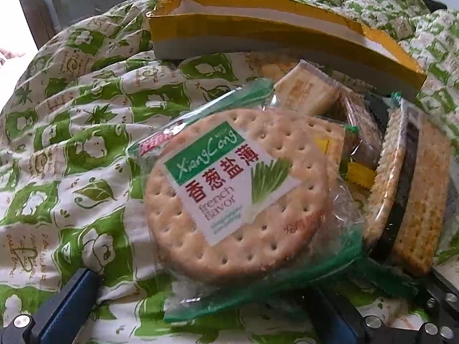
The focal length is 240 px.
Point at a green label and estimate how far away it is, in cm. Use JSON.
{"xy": [222, 139], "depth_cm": 9.6}
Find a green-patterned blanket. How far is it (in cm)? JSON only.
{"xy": [59, 206], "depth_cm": 11.8}
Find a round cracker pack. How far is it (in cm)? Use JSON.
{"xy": [237, 213], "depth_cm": 8.2}
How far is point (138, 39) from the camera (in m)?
0.219
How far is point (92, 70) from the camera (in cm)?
21.6
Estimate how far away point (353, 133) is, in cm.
11.2
